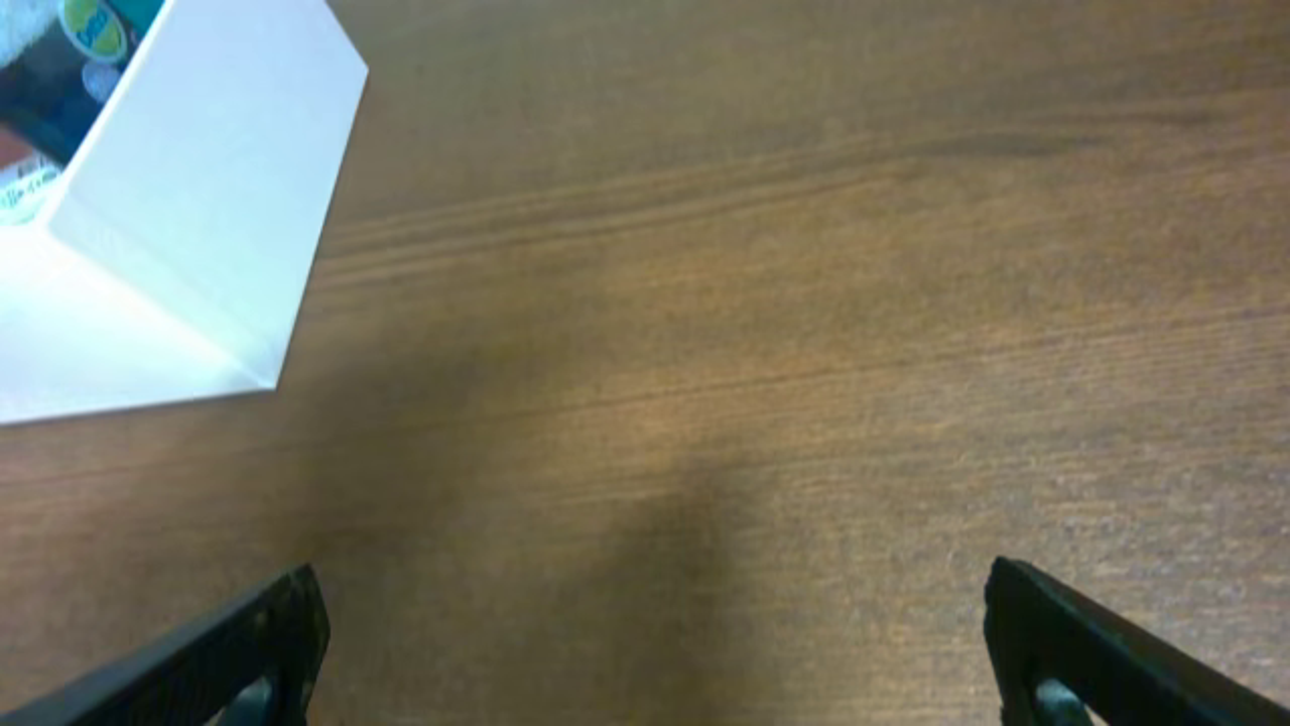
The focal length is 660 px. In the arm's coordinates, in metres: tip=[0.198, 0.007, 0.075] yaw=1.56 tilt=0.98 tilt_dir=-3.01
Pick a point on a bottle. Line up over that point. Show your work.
Bottle: at (65, 39)
Spot straight below the gripper: (708, 665)
Error right in the picture ≈ -0.203 m
Error up in the picture ≈ 0.191 m
Picture right, in the arm's axes = (cos(yaw), sin(yaw)) = (cos(1.56), sin(1.56)) = (0.011, 1.000)
Picture up, in the arm's axes = (-sin(yaw), cos(yaw)) = (-1.000, 0.011)
Move = error right × picture right + error up × picture up = -0.203 × (0.011, 1.000) + 0.191 × (-1.000, 0.011) = (-0.193, -0.201) m
Goal = tip + move = (0.198, 0.007) + (-0.193, -0.201) = (0.005, -0.194) m
Length of the move = √((-0.193)² + (-0.201)²) = 0.279 m
Lined up before moving (within 0.02 m)? 0.279 ≥ 0.02, so no
